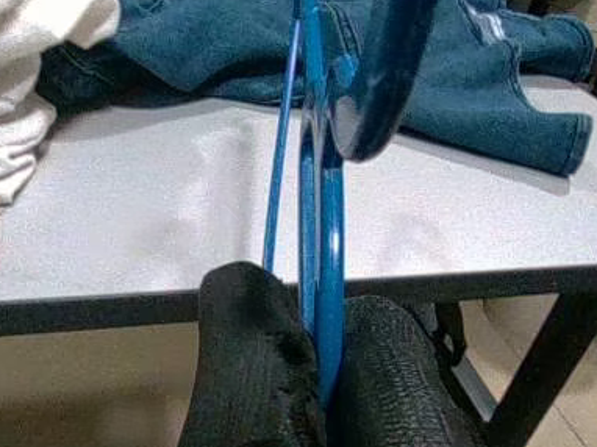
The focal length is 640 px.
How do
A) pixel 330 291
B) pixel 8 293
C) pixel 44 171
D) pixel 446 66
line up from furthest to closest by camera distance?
pixel 446 66 → pixel 44 171 → pixel 8 293 → pixel 330 291

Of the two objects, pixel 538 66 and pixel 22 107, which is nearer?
pixel 22 107

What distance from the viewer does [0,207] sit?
252mm

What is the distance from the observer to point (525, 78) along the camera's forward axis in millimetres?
495

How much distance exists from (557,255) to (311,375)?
10.05 inches

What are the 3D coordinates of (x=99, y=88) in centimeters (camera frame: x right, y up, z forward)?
(-10.3, 6.9, 32.4)

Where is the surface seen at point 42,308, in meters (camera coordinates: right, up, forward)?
(-0.088, -0.029, 0.212)

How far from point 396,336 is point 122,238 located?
19.0cm

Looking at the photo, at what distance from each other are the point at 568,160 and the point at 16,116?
28.0 centimetres

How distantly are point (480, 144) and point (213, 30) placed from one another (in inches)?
6.34

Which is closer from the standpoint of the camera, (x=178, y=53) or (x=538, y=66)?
(x=178, y=53)

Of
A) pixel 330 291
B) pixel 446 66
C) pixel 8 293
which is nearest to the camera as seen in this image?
pixel 330 291

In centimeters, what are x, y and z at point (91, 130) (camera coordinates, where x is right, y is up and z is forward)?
(-10.3, 4.6, 31.3)

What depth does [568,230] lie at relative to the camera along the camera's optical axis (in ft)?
1.034

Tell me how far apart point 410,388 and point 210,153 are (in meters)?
0.255

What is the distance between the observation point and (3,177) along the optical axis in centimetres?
25.7

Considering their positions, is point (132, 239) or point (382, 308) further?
point (132, 239)

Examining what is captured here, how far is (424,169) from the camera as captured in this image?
1.112ft

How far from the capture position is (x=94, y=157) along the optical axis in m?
0.294

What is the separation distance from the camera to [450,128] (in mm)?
359

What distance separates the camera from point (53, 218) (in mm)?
251

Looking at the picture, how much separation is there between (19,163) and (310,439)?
0.792 ft

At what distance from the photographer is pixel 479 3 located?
0.553 m
